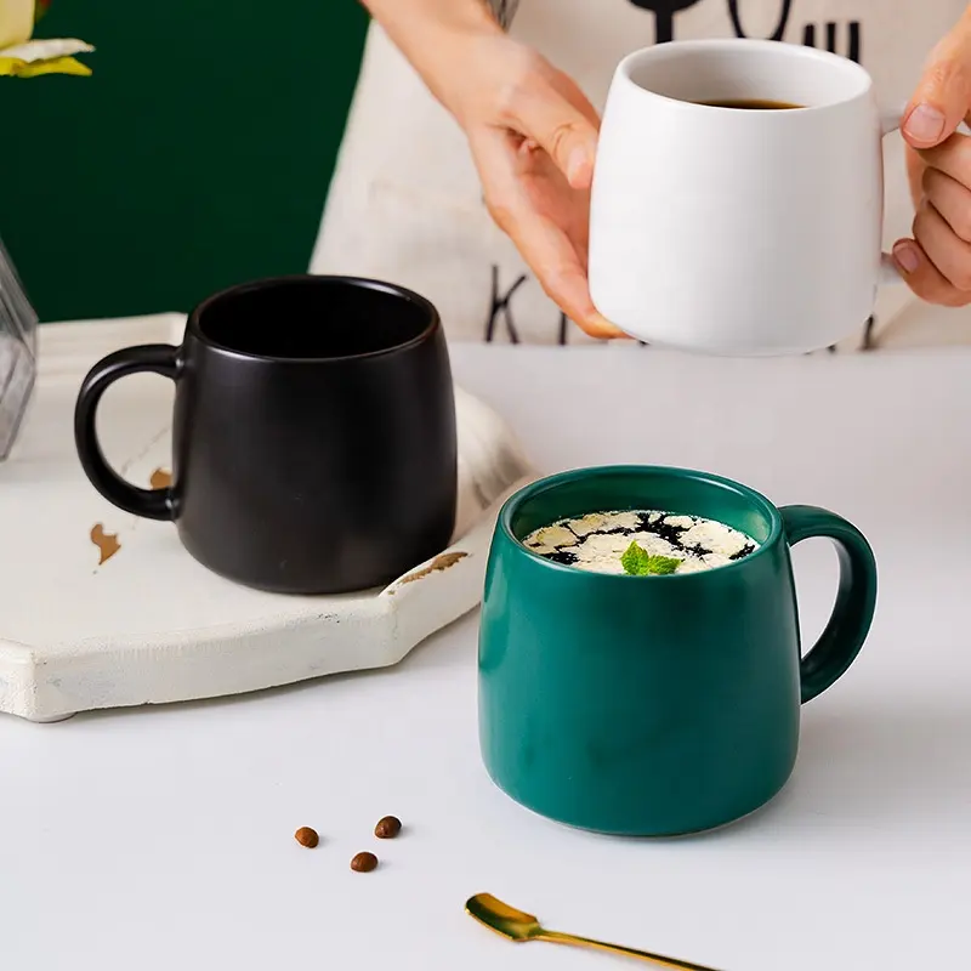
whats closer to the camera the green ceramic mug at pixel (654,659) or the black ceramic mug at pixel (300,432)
the green ceramic mug

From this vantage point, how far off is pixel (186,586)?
91.0 centimeters

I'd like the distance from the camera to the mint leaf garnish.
76.9 centimeters

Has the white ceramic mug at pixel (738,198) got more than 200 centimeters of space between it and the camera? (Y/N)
N

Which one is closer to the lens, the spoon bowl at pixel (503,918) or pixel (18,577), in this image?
the spoon bowl at pixel (503,918)

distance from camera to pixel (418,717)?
84.9 centimeters

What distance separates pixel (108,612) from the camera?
89.4 centimeters

